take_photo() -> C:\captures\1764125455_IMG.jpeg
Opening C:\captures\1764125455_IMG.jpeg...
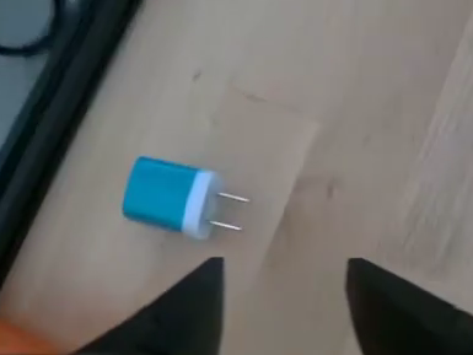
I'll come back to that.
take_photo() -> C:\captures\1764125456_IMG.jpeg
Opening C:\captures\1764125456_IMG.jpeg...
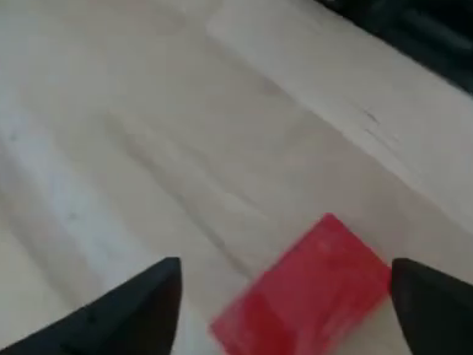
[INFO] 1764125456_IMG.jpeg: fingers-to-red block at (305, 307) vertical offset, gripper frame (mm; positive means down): 26
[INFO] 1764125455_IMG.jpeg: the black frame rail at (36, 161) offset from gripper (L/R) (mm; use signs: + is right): -108
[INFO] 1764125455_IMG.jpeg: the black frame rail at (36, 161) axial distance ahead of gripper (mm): 82
